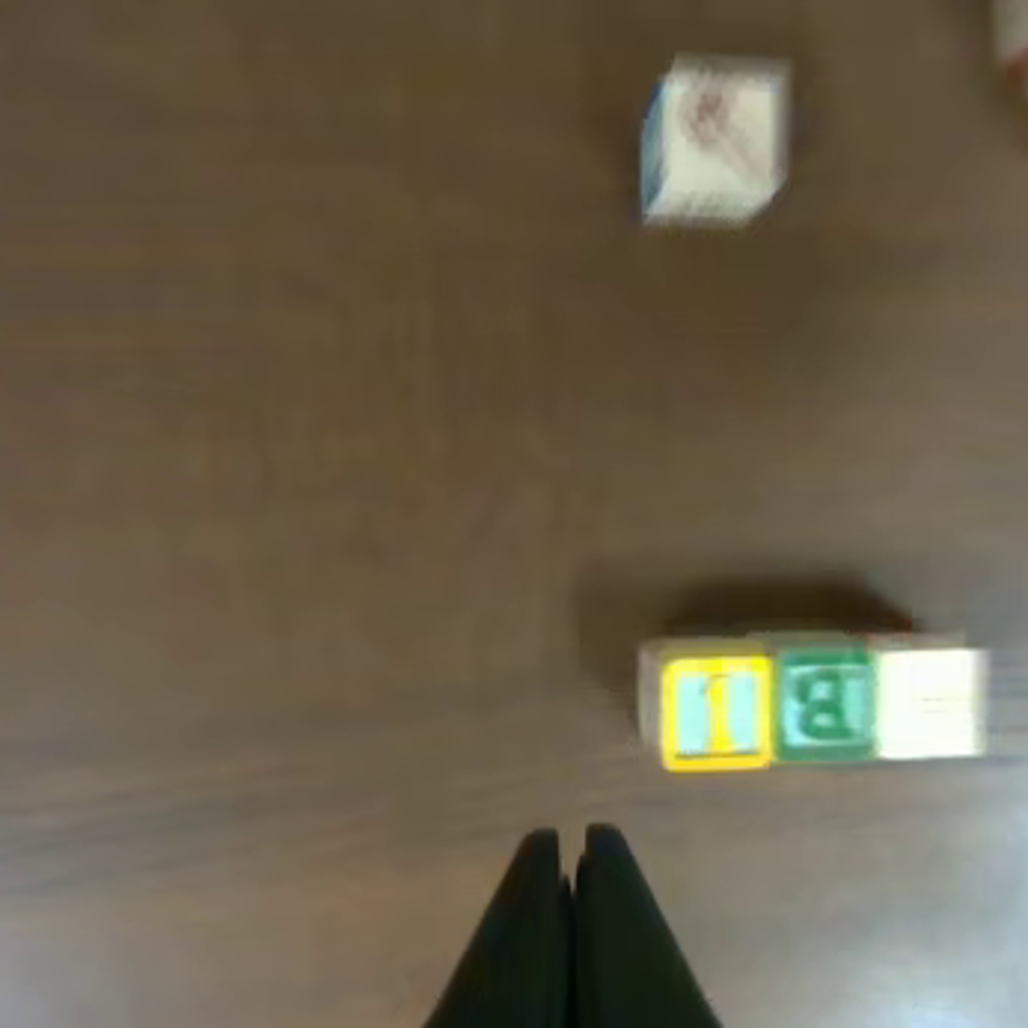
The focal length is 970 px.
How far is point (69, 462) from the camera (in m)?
0.257
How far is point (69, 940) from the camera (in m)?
0.266
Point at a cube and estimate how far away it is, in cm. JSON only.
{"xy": [714, 147], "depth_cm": 24.3}
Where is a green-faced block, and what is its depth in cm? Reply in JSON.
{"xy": [827, 672], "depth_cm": 25.7}
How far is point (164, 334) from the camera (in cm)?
25.8
